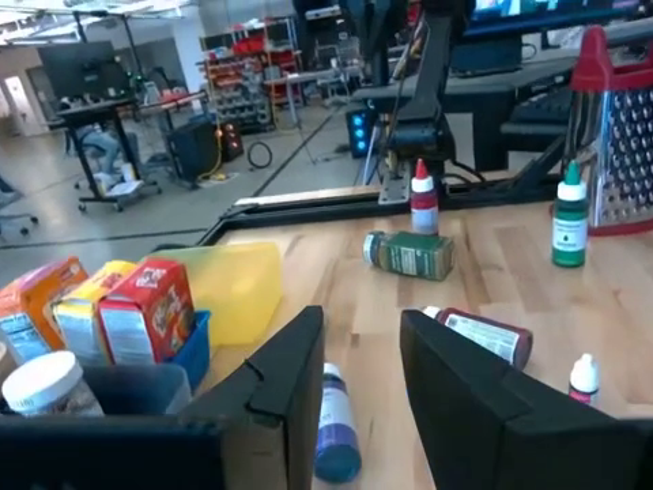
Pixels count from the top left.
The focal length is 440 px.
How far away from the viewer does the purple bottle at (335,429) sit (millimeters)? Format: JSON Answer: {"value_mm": 332}
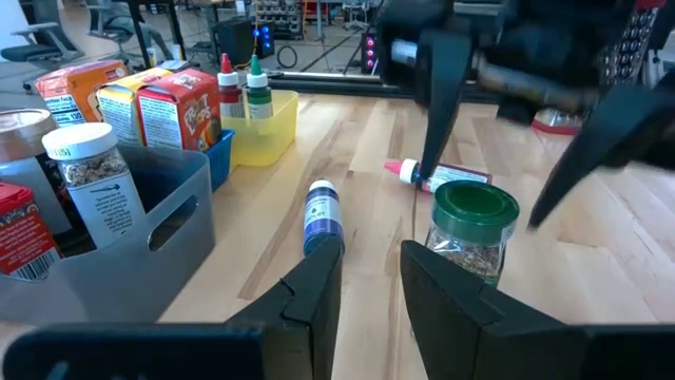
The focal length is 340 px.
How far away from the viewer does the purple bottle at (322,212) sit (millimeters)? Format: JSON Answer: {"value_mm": 305}
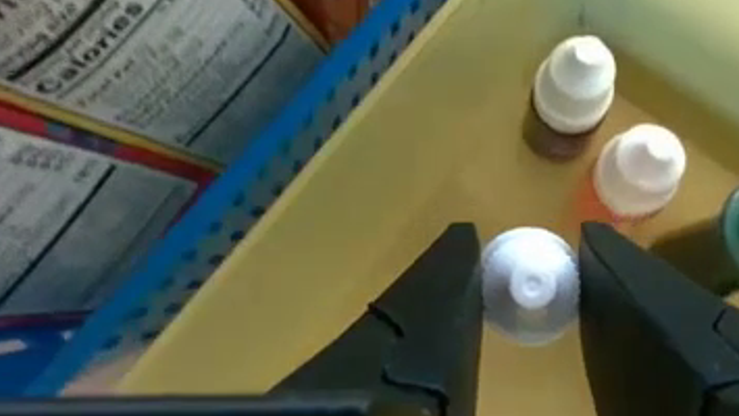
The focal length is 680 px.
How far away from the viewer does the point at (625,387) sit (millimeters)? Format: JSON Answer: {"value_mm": 78}
